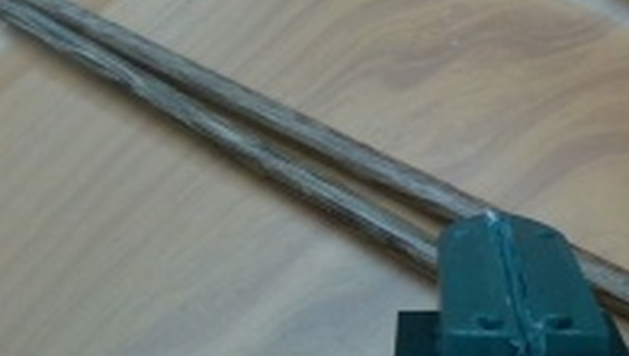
the spot at pixel (33, 322) to the spot at pixel (354, 27) dist (m) ... 0.080
depth to the spot at pixel (155, 43) (m) ... 0.145
distance camera to the spot at pixel (418, 101) (m) ... 0.134
the spot at pixel (457, 88) camera depth (m) ... 0.135
the spot at pixel (85, 110) vs the spot at pixel (33, 322) depth delta (m) ... 0.022
